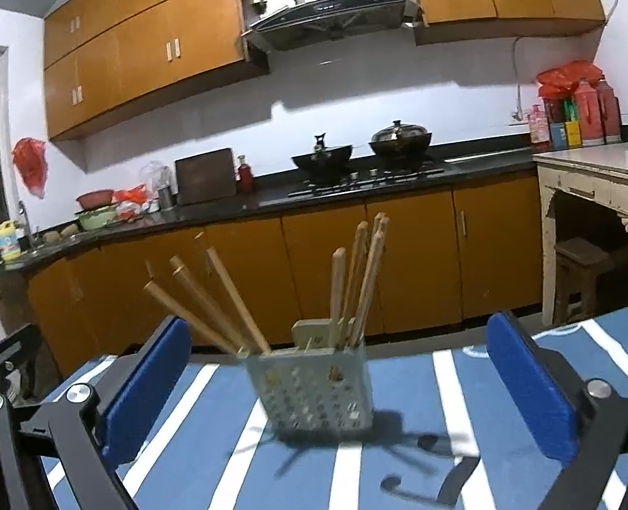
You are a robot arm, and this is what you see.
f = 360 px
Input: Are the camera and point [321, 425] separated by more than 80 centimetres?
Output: No.
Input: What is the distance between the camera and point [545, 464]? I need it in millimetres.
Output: 263 millimetres.
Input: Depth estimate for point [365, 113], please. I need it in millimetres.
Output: 1869 millimetres.
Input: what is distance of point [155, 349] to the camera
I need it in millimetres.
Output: 105 millimetres.
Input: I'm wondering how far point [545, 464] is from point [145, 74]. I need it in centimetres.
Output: 220.0 centimetres.
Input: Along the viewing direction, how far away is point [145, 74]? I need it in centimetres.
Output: 165.4 centimetres.
